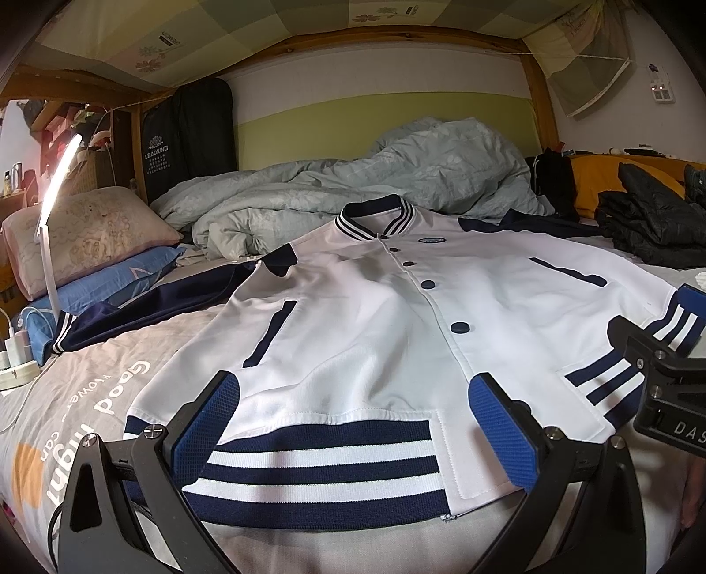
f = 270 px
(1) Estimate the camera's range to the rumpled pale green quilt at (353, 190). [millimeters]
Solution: 712
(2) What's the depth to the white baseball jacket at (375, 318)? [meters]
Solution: 0.235
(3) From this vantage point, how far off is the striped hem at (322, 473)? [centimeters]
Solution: 11.3
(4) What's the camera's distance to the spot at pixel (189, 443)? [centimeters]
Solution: 6.5
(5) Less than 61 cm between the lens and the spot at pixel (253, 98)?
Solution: Nope.
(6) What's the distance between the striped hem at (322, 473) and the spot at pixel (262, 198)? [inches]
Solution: 28.1
